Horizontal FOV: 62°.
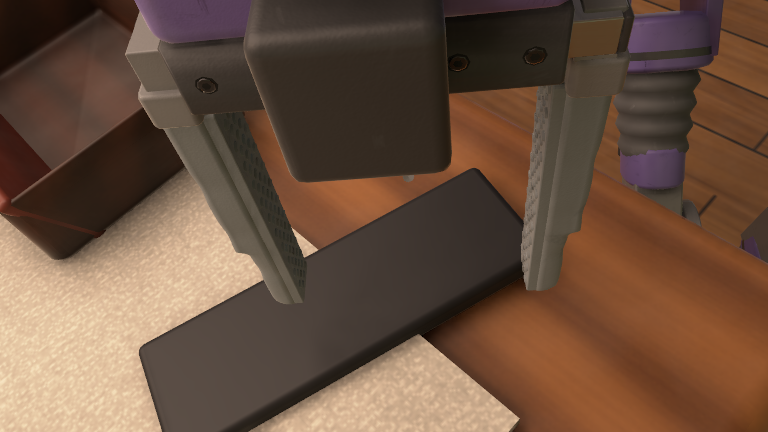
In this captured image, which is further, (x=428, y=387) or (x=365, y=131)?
(x=428, y=387)

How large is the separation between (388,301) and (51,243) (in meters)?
0.174

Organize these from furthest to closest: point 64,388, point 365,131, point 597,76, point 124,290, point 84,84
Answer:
1. point 84,84
2. point 124,290
3. point 64,388
4. point 597,76
5. point 365,131

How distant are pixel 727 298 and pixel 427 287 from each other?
0.125 m

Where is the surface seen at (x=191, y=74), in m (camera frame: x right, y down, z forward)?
(-0.039, -0.029, 0.131)

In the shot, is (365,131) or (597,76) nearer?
(365,131)

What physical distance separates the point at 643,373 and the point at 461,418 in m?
0.075

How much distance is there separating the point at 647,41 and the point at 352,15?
23.60 inches

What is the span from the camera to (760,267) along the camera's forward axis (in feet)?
0.896

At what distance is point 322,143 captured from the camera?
11.5cm

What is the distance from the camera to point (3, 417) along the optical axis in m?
0.286

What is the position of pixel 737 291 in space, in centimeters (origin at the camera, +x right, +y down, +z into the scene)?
(14.8, 3.2, 26.8)

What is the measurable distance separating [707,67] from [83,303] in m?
1.421

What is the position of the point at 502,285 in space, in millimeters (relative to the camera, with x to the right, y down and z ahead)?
(52, 30, 281)

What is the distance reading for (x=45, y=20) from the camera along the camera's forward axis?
0.433 m

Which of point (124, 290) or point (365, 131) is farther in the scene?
point (124, 290)

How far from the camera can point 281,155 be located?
0.356 metres

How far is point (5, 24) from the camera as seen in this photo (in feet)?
1.368

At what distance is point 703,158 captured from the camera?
126.1cm

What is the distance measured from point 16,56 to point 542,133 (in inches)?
15.86

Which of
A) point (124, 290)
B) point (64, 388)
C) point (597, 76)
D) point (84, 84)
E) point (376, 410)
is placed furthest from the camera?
point (84, 84)

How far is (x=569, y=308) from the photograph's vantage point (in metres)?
0.276

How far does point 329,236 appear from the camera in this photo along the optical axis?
319 millimetres
